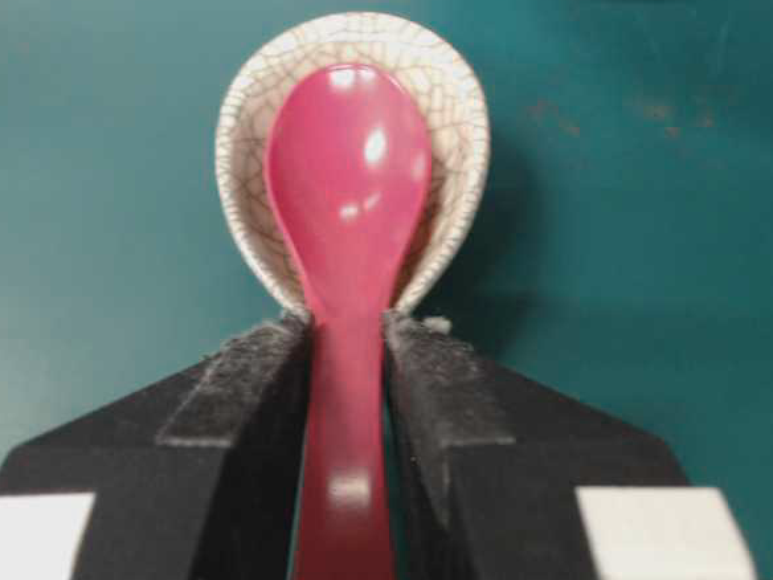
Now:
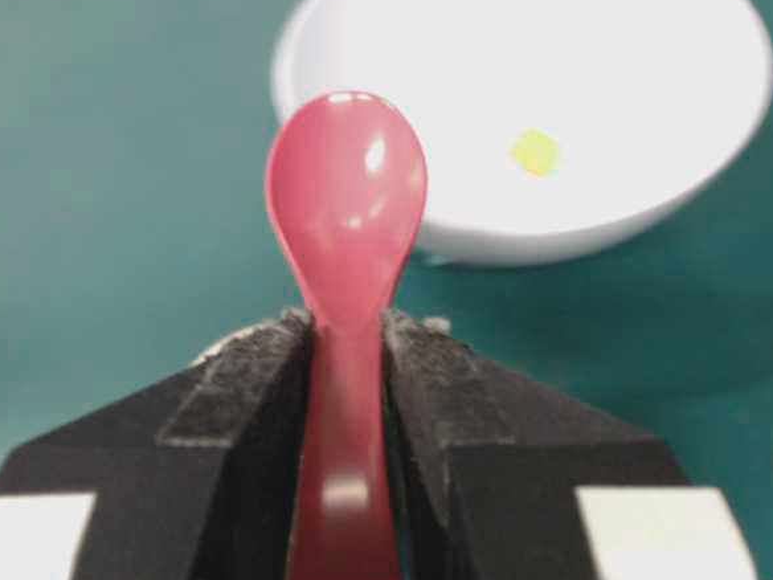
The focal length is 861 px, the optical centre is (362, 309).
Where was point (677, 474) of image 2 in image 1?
on the gripper
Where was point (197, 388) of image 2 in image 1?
on the gripper
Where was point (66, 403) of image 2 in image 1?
[95, 115]
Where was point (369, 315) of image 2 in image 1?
moved
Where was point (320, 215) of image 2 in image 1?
moved
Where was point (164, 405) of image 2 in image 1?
on the gripper
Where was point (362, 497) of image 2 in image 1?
moved
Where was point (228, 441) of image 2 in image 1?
on the gripper
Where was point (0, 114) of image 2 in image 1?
out of view
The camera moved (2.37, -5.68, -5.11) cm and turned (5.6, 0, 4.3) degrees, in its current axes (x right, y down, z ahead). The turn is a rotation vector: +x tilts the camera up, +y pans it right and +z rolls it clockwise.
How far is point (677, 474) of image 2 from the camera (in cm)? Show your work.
In image 1: it moves with the camera, so can't triangulate
Estimated depth ≈ 8.1 cm
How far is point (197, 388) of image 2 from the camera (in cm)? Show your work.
In image 1: it moves with the camera, so can't triangulate
Estimated depth ≈ 11.0 cm
